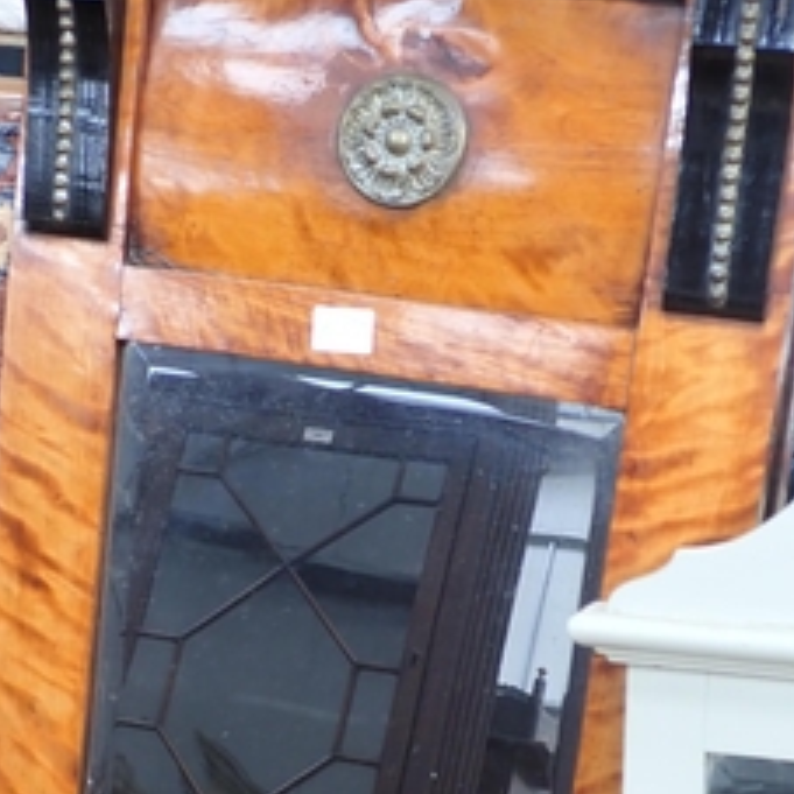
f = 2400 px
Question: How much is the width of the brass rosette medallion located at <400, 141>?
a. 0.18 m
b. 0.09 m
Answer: b

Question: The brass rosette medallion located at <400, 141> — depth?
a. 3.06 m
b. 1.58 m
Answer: b

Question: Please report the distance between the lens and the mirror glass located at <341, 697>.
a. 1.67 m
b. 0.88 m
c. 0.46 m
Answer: a

